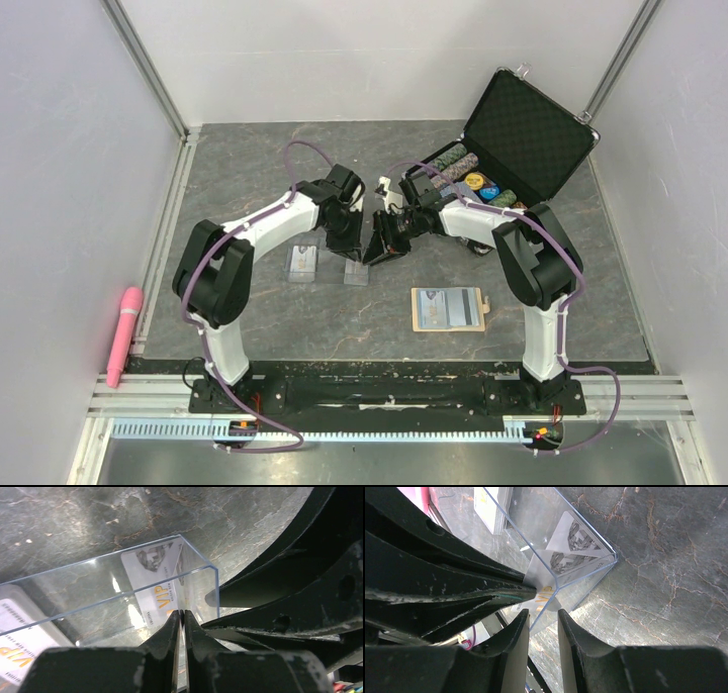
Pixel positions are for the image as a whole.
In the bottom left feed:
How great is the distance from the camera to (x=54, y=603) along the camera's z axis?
159 mm

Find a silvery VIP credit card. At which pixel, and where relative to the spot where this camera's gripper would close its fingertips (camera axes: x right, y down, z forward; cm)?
(154, 579), offset (-2.5, -2.8, 1.5)

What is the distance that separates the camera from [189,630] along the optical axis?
100 millimetres

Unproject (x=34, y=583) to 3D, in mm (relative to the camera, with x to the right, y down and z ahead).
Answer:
(-118, -6, 145)

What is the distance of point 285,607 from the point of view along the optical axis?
0.083 meters

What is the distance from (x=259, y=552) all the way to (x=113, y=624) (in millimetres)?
174

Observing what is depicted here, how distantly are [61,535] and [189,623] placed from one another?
4.37 inches

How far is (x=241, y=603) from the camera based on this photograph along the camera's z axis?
0.487 feet

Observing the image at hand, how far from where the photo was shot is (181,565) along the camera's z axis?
15.5 cm

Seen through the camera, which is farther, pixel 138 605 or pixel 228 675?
pixel 138 605

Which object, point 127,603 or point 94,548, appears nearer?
point 94,548

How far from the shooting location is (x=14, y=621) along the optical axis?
0.132 m

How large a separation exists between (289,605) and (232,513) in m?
0.112

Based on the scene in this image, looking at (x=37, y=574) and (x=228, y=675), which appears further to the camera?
(x=37, y=574)

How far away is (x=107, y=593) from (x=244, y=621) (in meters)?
0.124

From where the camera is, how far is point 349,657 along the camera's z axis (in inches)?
2.76

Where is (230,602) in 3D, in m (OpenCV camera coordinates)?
(0.038, 0.010, 0.152)

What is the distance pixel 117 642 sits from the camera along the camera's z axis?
0.210 m
